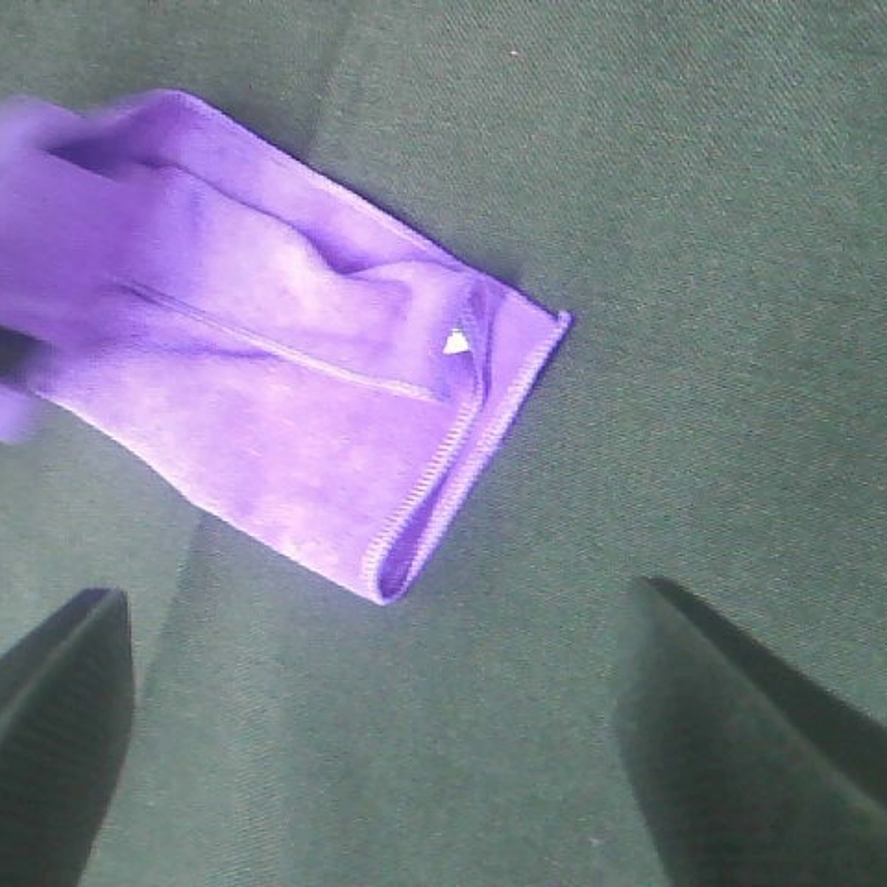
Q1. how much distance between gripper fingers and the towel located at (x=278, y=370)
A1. 9.5 inches

